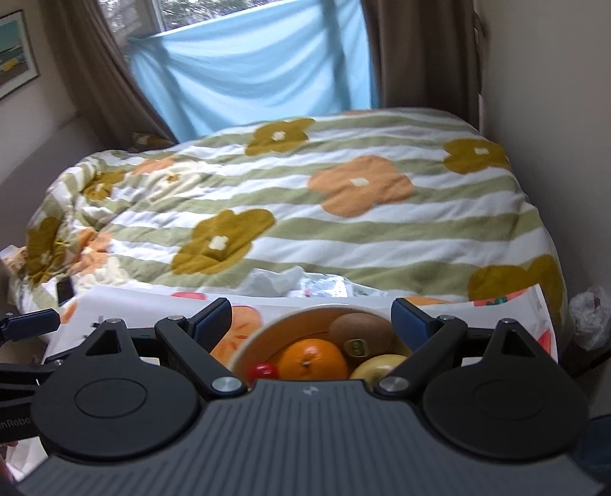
Compute the depth of the spot at pixel column 260, row 46 in camera coordinates. Give it in cm. I'd say 118.0 cm.
In the actual world, the spot at pixel column 312, row 108 is how far from the spot at pixel column 201, row 246 in cm? I'd say 101.4 cm.
How far from the camera would you say the spot at pixel column 216, row 162 is in cm? 105.2 cm or so.
Of the spot at pixel column 139, row 174 and the spot at pixel column 201, row 246, which sits deeper in the scene? Farther: the spot at pixel column 139, row 174
Judging by depth only, is the spot at pixel column 352, row 117 nearer to the viewer than the spot at pixel column 427, row 466? No
